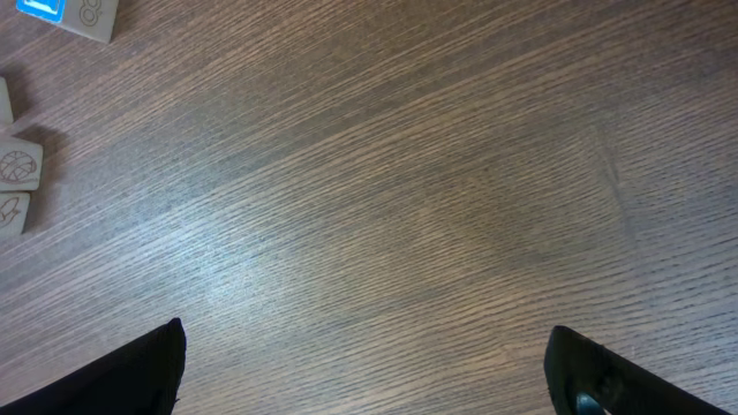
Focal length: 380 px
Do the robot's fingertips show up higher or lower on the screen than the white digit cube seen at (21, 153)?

lower

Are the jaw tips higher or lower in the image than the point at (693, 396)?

higher

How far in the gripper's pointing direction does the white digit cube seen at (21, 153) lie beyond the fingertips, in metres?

0.143 metres

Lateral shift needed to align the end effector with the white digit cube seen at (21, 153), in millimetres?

209 millimetres to the left

